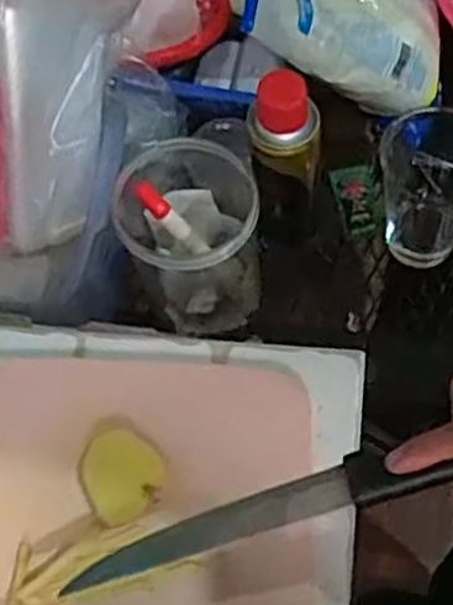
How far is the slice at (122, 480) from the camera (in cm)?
45.4
